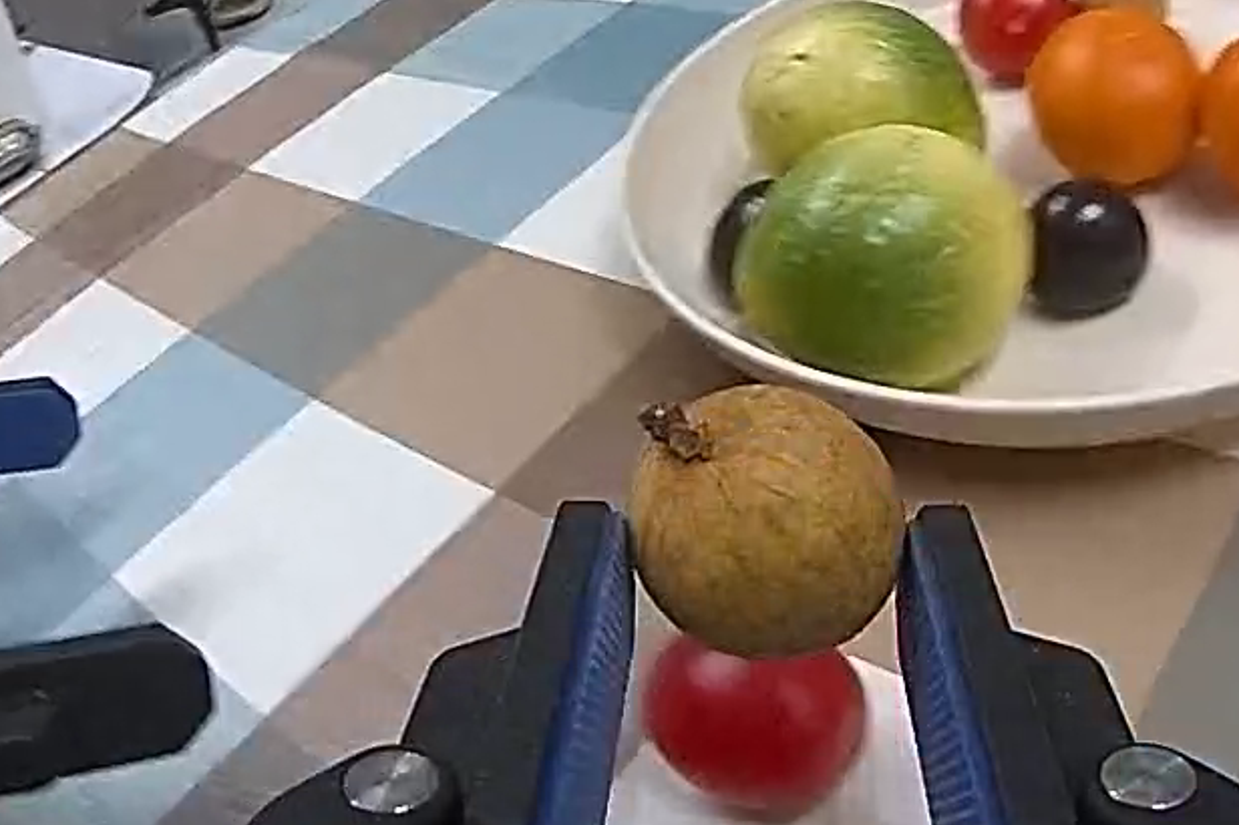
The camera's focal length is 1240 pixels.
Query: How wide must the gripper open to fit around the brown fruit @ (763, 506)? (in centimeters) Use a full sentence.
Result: For the brown fruit @ (763, 506), the width is 2.6cm.
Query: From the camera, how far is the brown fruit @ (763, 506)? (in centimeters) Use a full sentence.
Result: From the lens, the brown fruit @ (763, 506) is about 11.3cm away.
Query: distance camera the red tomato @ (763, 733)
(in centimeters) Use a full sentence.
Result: From where the picture was taken, the red tomato @ (763, 733) is about 15.4cm away.
